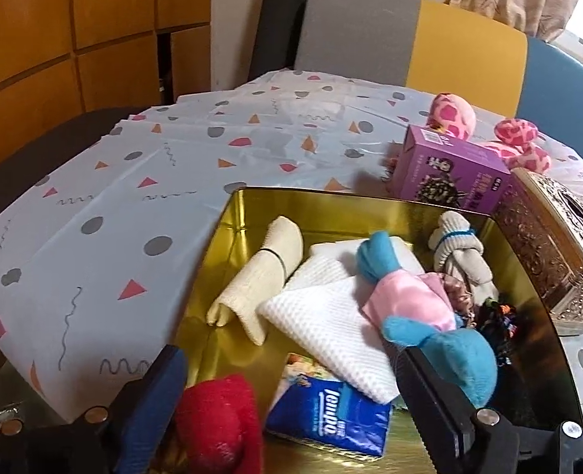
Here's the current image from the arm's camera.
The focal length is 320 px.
(1) Give me the depth of the ornate gold tissue box near column 562, row 252. I need it in inches.
Solution: 8.7 inches.
(2) Tell me how far into the scene the purple box near column 452, row 167 sits, measured from the camera. I need it in inches.
Solution: 12.0 inches.
(3) Which is nearer to us in this shot, the cream rolled cloth near column 262, row 283 or the pink spotted plush near column 452, row 115?
Solution: The cream rolled cloth.
(4) Calculate the distance from the ornate gold tissue box near column 562, row 252 to the white waffle cloth near column 331, row 331. I need it in inches.
Solution: 9.1 inches.
